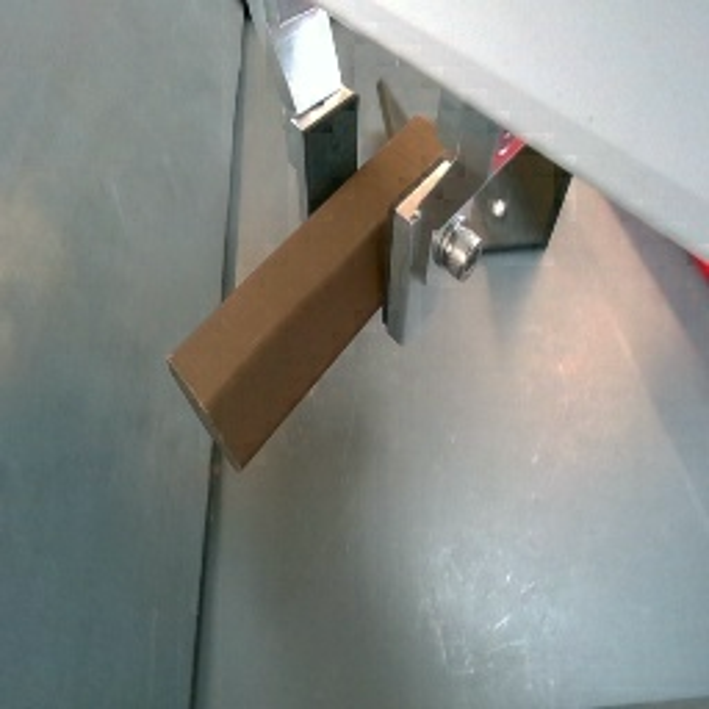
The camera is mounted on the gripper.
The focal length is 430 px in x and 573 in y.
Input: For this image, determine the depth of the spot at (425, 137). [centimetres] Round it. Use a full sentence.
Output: Seen from the camera, the spot at (425, 137) lies at a depth of 14 cm.
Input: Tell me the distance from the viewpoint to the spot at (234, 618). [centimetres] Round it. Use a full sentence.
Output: The depth of the spot at (234, 618) is 20 cm.
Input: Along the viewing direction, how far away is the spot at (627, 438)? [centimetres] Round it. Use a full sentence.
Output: The camera sees the spot at (627, 438) at a depth of 24 cm.
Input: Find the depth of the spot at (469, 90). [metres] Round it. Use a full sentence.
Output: The distance between the lens and the spot at (469, 90) is 0.07 m.
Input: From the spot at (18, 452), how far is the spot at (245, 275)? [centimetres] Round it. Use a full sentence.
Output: The vector from the spot at (18, 452) to the spot at (245, 275) has a length of 16 cm.
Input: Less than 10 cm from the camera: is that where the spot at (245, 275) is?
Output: nope
